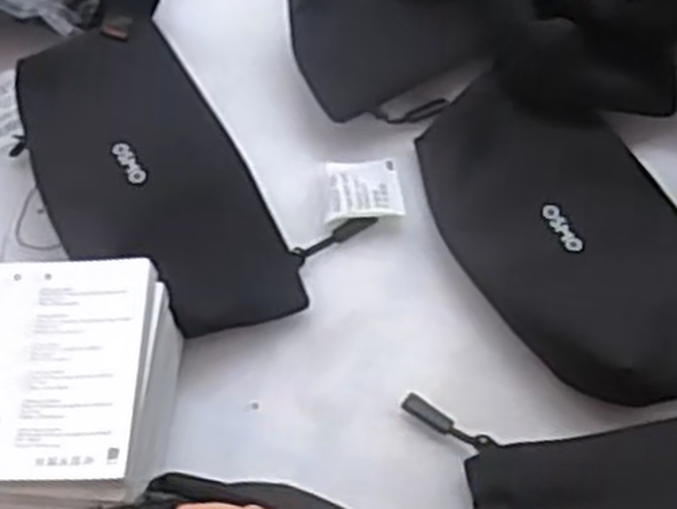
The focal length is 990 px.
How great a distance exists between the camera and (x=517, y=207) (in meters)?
0.471

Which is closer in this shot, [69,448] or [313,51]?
[69,448]

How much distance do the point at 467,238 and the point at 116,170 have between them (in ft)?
0.559

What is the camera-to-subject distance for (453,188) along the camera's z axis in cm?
48.2

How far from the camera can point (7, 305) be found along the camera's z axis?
41.4cm

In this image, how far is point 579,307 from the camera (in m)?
0.435

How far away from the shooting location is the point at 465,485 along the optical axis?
17.01 inches

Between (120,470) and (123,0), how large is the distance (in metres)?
0.269

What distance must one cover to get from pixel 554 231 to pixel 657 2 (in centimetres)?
11.9

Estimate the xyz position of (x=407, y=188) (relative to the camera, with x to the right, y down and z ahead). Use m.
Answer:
(0.035, -0.034, 0.502)

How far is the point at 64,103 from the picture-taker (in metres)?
0.481

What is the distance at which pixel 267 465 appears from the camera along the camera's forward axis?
0.445m

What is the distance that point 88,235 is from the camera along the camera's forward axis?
0.466 meters

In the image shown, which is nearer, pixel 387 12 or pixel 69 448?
pixel 69 448

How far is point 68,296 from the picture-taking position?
0.415 meters

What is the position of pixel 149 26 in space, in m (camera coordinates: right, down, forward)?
(-0.104, -0.125, 0.537)

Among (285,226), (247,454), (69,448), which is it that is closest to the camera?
(69,448)

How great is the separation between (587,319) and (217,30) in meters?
0.271

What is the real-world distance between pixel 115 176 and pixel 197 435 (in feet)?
0.419

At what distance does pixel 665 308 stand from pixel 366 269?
14.0 centimetres

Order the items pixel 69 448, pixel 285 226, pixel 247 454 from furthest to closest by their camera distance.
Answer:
pixel 285 226 > pixel 247 454 > pixel 69 448

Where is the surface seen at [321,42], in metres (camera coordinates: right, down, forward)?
(-0.009, -0.110, 0.507)

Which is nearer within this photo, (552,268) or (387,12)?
(552,268)
